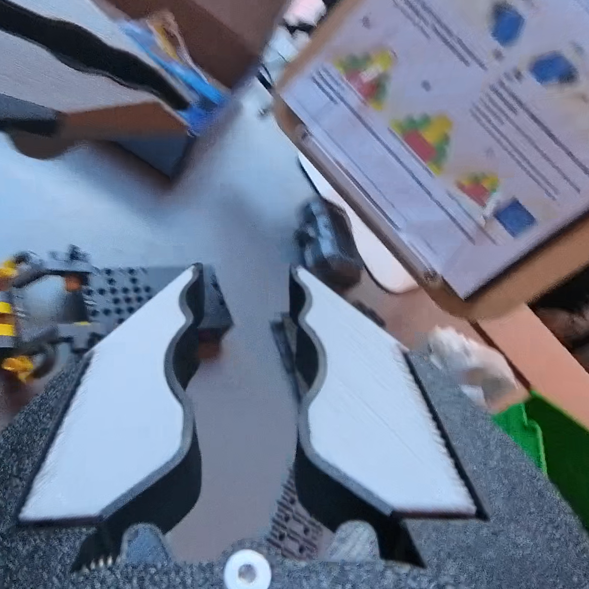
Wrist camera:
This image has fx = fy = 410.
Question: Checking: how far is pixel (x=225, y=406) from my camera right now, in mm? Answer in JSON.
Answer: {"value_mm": 294}

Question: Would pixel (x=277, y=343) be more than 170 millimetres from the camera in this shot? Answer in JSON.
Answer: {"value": true}

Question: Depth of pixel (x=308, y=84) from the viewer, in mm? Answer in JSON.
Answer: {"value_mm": 437}

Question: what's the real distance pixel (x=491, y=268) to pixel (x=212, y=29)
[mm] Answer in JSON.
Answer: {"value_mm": 427}

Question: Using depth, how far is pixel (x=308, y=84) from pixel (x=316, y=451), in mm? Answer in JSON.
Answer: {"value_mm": 438}

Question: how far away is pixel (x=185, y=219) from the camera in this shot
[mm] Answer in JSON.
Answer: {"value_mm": 376}

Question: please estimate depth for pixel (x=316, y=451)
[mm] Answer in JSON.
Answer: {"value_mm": 72}

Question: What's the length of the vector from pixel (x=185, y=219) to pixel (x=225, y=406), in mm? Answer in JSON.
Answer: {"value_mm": 180}

